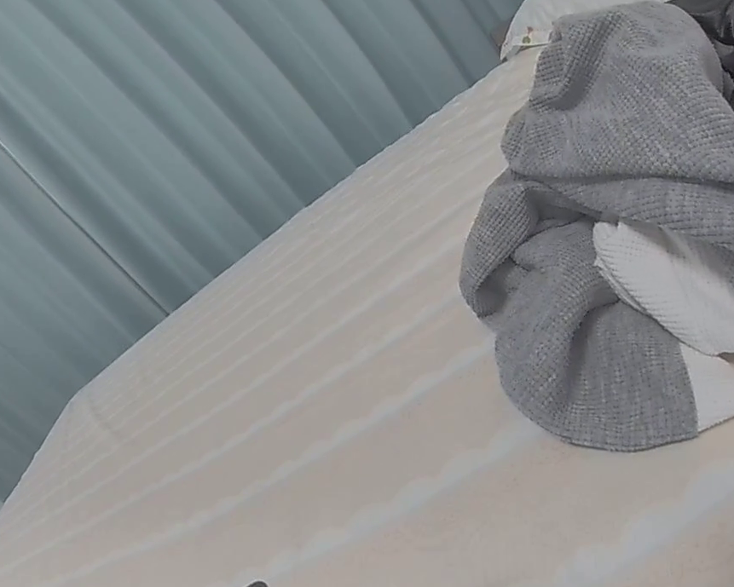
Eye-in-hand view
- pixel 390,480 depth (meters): 0.235
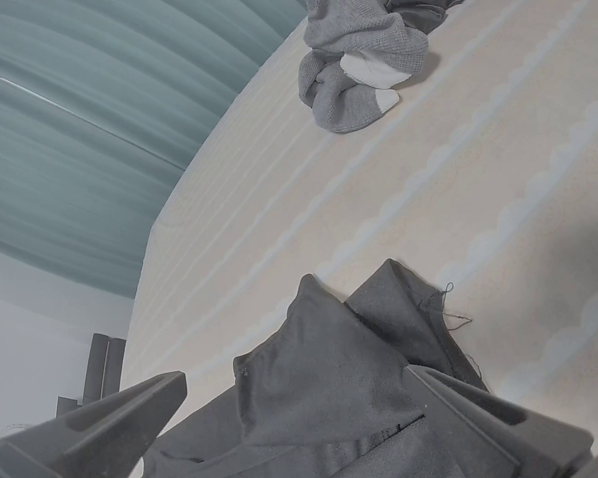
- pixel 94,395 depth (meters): 1.300
